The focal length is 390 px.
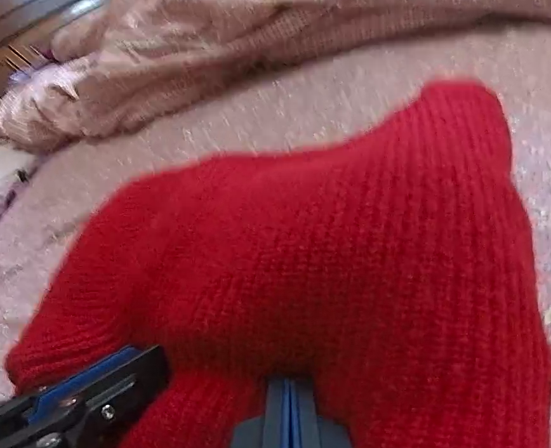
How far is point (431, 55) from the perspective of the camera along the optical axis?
1.132 ft

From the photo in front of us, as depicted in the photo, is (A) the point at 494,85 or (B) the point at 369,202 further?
(A) the point at 494,85

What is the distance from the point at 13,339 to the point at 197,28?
0.403 meters

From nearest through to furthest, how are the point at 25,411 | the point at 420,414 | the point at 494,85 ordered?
1. the point at 420,414
2. the point at 25,411
3. the point at 494,85

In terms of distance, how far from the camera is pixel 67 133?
0.620 meters

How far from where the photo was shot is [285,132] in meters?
0.325

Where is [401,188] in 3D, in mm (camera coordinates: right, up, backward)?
(36, 11, -109)

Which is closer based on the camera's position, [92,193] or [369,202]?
[369,202]

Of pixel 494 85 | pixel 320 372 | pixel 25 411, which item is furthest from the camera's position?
pixel 494 85

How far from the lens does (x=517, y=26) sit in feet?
1.126

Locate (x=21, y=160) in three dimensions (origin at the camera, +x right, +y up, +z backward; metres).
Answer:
(-0.542, 0.159, -0.700)

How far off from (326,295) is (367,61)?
34.9 cm

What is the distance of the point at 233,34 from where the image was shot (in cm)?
42.5

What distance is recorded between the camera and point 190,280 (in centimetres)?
12.9

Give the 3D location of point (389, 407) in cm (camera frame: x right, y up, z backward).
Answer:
(2.8, -4.4, -8.3)

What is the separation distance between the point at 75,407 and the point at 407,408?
98 millimetres

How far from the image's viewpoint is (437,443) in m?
0.072

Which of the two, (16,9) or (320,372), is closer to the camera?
(320,372)

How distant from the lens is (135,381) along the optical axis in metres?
0.116

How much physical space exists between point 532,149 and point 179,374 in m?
0.234

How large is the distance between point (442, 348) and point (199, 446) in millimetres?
75

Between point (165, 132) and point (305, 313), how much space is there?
1.281 ft

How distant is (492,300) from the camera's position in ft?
0.283
